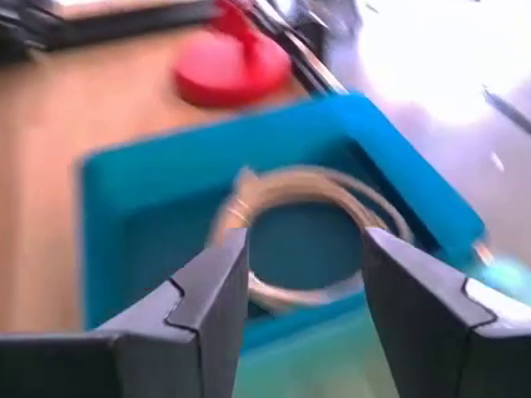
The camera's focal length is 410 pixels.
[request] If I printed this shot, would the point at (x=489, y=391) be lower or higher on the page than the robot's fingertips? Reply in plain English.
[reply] The point at (x=489, y=391) is lower in the shot.
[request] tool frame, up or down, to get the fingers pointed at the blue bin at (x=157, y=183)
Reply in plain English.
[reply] It's down in the gripper's frame.
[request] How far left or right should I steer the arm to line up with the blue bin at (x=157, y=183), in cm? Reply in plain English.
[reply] That's 11.4cm to the left.
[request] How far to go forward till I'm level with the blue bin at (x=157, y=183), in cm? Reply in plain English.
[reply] The blue bin at (x=157, y=183): 24.0cm.
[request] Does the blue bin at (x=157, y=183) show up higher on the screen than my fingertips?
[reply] Yes.
